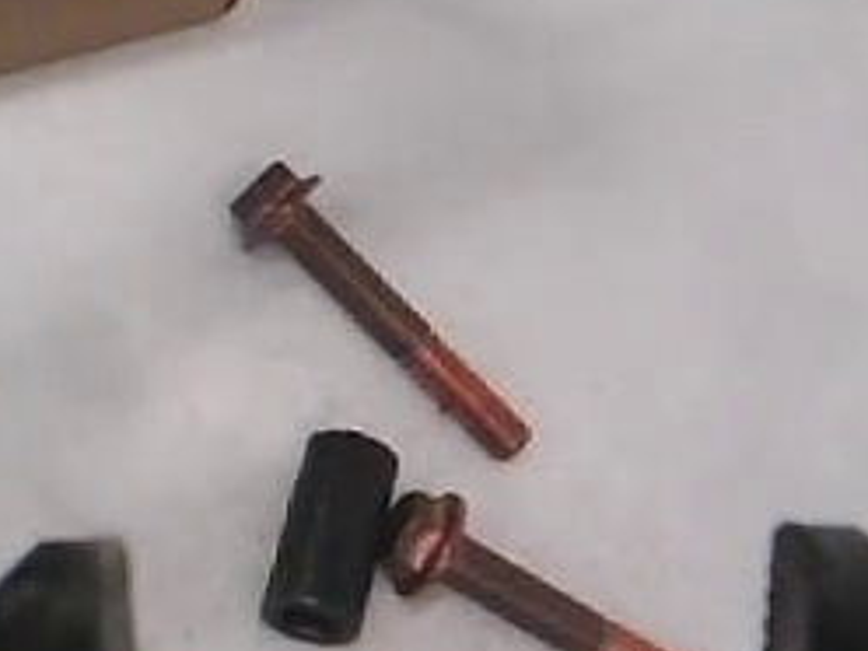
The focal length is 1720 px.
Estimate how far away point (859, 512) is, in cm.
36.4
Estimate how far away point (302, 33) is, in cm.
36.3
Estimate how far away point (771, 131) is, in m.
0.408
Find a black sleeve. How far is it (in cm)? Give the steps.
Location: (327, 537)
Edges: (305, 642), (361, 436)
Size in pixels = √((361 − 305)² + (642 − 436)²) = 213 px
Physical size ≈ 3.6 cm
Depth = focal length × physical size / size in pixels = 1720 × 3.6 / 213 = 29.1 cm
